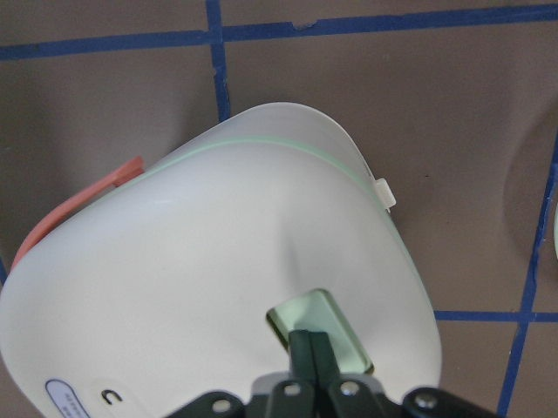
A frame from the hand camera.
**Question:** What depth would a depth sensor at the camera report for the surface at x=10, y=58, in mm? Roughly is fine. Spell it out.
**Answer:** three hundred five millimetres

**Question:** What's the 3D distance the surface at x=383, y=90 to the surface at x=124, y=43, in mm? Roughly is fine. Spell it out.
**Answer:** one hundred eighty-nine millimetres

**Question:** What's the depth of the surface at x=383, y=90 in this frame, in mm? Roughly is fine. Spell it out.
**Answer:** two hundred eighty-four millimetres

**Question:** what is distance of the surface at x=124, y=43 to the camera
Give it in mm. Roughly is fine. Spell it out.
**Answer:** two hundred ninety-one millimetres

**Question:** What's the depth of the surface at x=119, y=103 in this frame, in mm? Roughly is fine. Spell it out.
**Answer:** three hundred ten millimetres

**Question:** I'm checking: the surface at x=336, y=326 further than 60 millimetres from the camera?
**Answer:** yes

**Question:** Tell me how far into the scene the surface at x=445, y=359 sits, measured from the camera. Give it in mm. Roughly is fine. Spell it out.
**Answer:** three hundred seventy-two millimetres

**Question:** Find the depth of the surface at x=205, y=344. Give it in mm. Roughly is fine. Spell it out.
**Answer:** one hundred fifty-three millimetres

